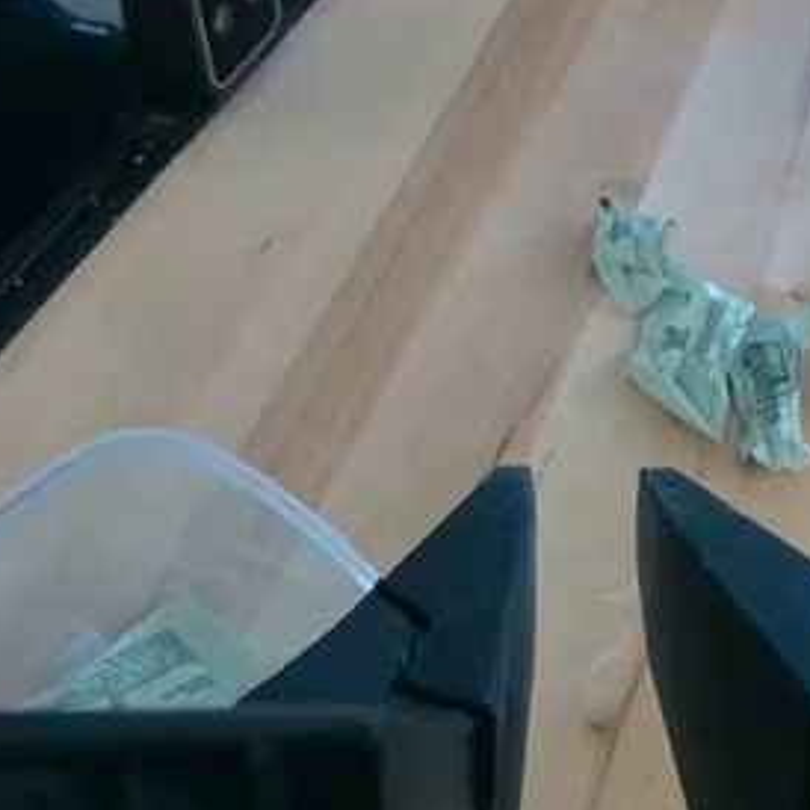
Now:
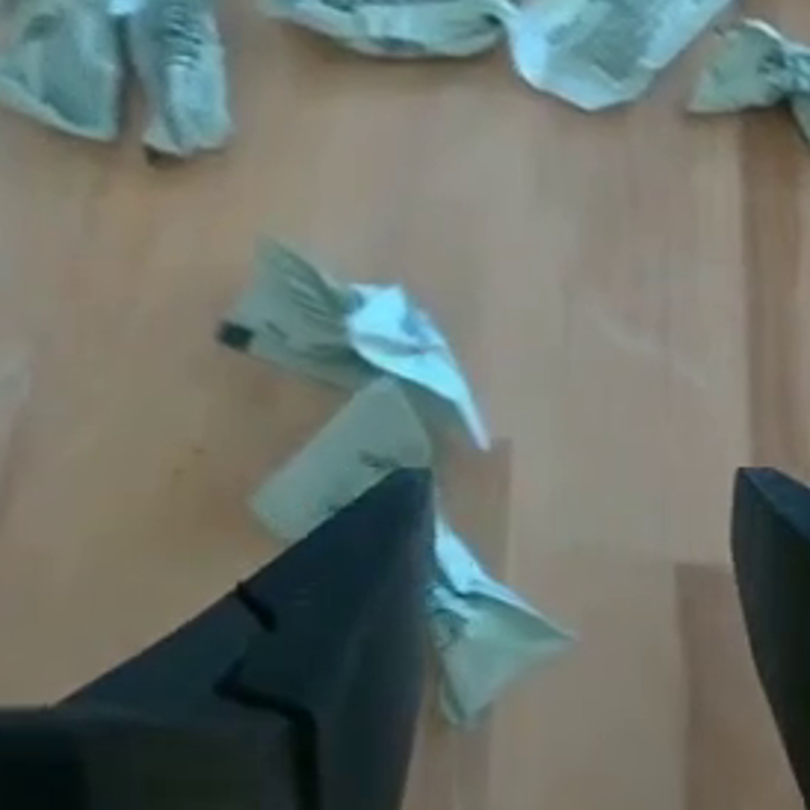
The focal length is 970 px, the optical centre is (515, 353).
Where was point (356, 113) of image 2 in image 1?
out of view
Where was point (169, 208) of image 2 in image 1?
[750, 502]
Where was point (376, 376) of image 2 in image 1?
out of view
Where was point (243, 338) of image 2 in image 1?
hidden
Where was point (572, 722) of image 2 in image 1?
out of view
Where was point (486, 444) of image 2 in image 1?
out of view
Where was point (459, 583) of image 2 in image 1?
out of view
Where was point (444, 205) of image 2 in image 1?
out of view
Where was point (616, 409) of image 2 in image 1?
out of view
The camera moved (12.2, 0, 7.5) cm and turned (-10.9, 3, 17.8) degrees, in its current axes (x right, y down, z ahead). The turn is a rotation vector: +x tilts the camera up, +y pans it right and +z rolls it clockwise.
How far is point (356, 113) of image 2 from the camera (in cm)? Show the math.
In image 1: out of view, so can't triangulate
Depth ≈ 20.6 cm
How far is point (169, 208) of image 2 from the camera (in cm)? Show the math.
In image 1: (750, 502)
Lens distortion: small
Corrected for the turn = (750, 502) rotated by (10.9, -3, -17.8) degrees = (702, 249)
Parallax in x = 702 − 169 = 533 px
Pixels from centre = 702 − 515 = 187 px
Depth = (focal length × move right − pixels from centre × move ahead) / parallax = (970 × 12.2 − 187 × 7.5) / 533 = (11834 − 1402.5) / 533 = 10431.5 / 533 = 19.6 cm
